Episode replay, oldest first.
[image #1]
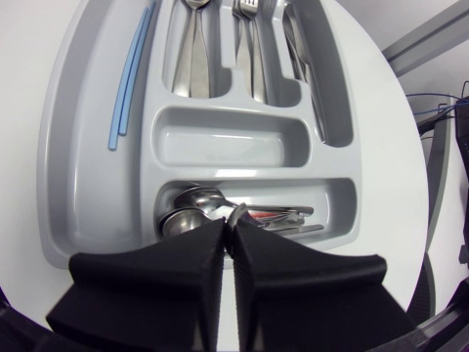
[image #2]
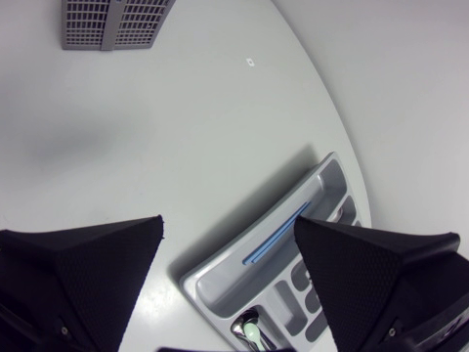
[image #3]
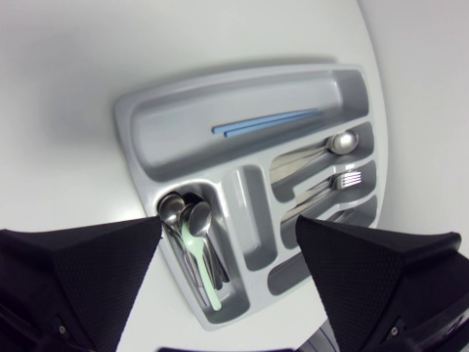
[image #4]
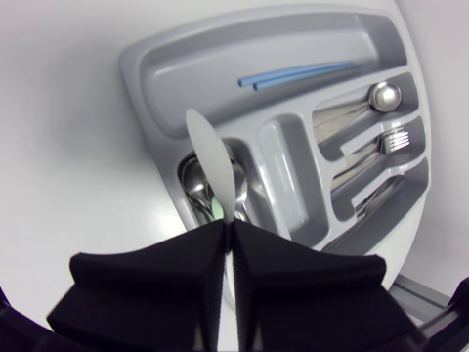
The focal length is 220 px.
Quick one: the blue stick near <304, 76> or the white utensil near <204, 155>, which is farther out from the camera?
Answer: The blue stick.
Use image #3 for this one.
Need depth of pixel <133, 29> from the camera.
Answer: Around 17.9 centimeters.
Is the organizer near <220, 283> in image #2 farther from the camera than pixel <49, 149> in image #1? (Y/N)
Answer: Y.
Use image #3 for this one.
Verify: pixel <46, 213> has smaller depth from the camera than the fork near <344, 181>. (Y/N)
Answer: Y.
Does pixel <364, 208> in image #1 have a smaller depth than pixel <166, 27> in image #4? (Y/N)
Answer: N.
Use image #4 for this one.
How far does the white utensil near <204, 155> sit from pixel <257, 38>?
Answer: Around 15.7 centimeters.
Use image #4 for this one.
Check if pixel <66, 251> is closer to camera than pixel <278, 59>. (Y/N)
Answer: Y.
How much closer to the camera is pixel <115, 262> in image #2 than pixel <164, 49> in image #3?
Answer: 13.7 centimeters.
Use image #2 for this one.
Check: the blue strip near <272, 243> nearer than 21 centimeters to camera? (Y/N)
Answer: N.
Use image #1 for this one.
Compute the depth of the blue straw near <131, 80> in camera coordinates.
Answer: Around 17.6 centimeters.
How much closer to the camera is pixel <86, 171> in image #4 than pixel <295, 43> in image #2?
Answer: 37.1 centimeters.
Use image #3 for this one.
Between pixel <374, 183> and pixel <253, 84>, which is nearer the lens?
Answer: Pixel <253, 84>.
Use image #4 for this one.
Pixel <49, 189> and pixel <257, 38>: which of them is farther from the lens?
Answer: Pixel <257, 38>.
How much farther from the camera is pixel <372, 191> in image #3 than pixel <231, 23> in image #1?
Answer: 13.2 centimeters.
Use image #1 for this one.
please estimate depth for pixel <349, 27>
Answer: Around 31.8 centimeters.
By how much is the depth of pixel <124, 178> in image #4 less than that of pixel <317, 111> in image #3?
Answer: 14.3 centimeters.
